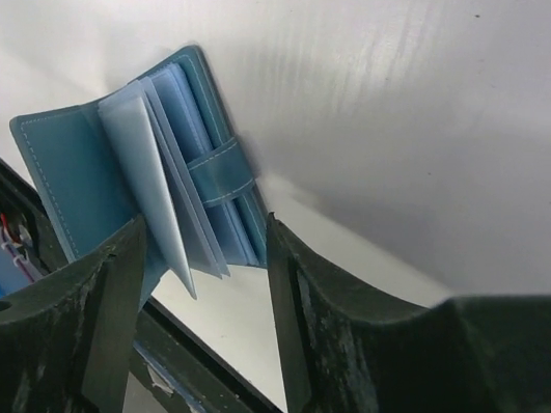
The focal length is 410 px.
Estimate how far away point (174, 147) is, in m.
0.169
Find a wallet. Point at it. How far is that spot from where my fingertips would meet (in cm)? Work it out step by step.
Where the fingertips would meet: pixel (205, 227), depth: about 14.9 cm
Wallet: pixel (153, 150), depth: about 16.8 cm
Ahead = object depth - fingertip depth = 16.8 - 14.9 = 1.9 cm
Right of the fingertips: about -2.2 cm
Down from the fingertips: about -2.9 cm
Total distance = sqrt(ahead^2 + right^2 + down^2) = sqrt(1.9^2 + (-2.2)^2 + (-2.9)^2) = 4.1 cm
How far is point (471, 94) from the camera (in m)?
0.105
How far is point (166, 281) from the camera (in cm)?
27.5
